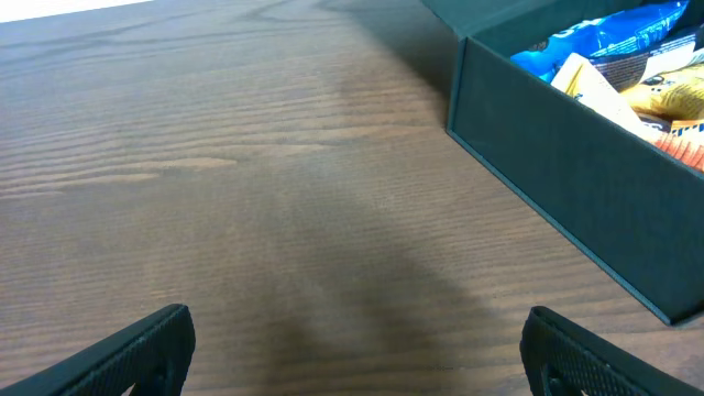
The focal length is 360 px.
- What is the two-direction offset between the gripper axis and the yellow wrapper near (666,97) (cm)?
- 21.6 cm to the right / 2.8 cm up
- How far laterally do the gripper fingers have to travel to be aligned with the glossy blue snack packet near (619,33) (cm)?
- 19.9 cm to the right
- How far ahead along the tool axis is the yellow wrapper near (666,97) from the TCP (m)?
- 0.180 m
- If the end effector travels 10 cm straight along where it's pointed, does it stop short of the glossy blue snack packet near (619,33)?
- yes
